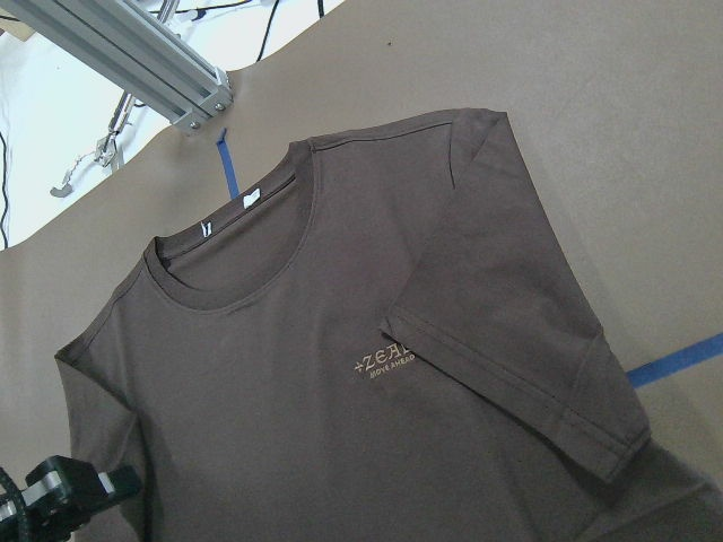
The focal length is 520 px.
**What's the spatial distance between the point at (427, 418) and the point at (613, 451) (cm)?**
Roughly 11.1cm.

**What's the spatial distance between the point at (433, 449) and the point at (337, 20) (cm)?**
Roughly 38.4cm.

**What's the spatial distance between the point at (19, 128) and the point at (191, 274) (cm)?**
Roughly 71.2cm.

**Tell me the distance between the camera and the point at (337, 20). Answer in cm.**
Its depth is about 48.5cm.

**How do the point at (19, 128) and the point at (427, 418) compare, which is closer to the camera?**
It looks like the point at (427, 418) is nearer.

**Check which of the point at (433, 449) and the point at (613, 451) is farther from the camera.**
The point at (433, 449), it's more distant.

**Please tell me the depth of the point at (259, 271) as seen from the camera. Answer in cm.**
44.4cm from the camera.

